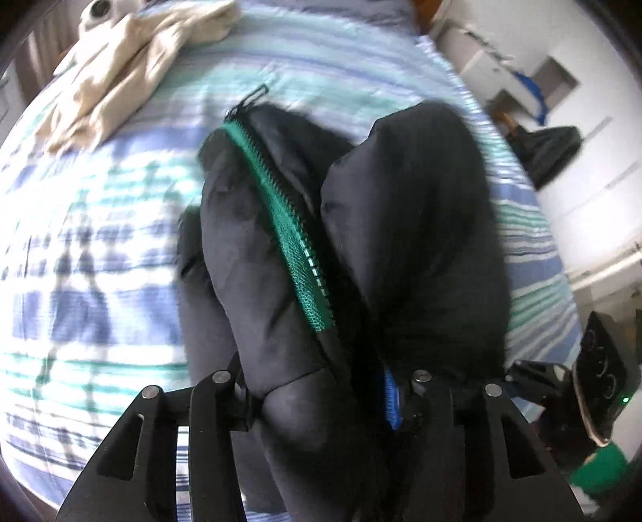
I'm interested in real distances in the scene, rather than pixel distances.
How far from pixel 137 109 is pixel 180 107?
7.0 cm

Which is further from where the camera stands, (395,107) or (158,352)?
(395,107)

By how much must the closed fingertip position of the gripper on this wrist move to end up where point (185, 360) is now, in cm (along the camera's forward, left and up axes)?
(4.8, 11.4, -4.6)

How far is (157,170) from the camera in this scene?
0.724ft

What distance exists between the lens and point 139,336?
172mm

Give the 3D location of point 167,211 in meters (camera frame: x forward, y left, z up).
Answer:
(0.213, 0.154, 0.055)

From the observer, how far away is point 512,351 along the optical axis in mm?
291

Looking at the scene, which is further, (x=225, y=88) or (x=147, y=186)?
(x=225, y=88)

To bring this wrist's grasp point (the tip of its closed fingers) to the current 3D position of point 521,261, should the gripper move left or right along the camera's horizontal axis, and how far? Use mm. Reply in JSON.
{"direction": "right", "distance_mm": 408}

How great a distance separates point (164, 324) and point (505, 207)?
0.630m

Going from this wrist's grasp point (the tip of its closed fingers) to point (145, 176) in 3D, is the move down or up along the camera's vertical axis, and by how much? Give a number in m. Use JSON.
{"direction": "up", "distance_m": 0.135}

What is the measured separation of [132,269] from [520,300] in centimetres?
56.3

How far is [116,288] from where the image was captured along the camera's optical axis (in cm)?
17.5

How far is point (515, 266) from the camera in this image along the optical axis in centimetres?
36.3

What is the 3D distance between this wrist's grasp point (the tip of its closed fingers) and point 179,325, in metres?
0.135

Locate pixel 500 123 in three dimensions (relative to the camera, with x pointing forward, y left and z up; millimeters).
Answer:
(1334, -1455, 1142)

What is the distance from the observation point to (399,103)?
0.443 m

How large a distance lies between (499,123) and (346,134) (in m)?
1.980

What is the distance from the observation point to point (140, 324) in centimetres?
17.5

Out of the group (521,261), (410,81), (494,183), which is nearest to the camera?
(521,261)

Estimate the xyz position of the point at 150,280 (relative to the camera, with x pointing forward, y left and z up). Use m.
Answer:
(0.188, 0.154, -0.013)

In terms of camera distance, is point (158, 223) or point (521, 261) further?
point (521, 261)

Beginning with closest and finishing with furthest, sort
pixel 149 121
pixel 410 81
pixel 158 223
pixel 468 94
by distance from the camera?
1. pixel 158 223
2. pixel 149 121
3. pixel 410 81
4. pixel 468 94

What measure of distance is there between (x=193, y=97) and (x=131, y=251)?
0.258 m

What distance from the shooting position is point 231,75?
0.322 m

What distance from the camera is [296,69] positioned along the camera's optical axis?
382 millimetres

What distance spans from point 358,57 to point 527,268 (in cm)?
68.4
